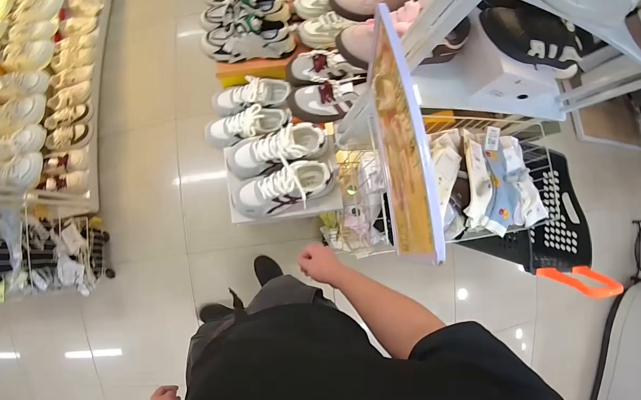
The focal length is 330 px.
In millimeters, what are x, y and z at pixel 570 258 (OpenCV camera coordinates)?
(1046, 180, 1054)

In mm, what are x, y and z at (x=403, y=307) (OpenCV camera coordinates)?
(121, 150, 439)

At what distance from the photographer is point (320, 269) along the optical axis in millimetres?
584

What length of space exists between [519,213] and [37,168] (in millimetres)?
1391

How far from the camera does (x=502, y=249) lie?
35.87 inches

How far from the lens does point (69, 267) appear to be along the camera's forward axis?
948 millimetres

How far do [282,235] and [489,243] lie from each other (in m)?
0.831

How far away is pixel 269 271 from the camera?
139.8cm

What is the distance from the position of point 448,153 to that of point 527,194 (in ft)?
0.853

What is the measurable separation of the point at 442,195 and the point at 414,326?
36.3 cm

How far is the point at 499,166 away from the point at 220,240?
1.116m

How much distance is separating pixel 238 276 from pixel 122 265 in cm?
65.5

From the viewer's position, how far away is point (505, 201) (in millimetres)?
713

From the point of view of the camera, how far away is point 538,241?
48.75 inches

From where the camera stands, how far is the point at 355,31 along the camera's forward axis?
487mm

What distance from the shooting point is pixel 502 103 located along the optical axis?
1.887 feet

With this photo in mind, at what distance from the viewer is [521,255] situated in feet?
2.937

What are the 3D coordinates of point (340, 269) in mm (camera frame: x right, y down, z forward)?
(35, 122, 568)
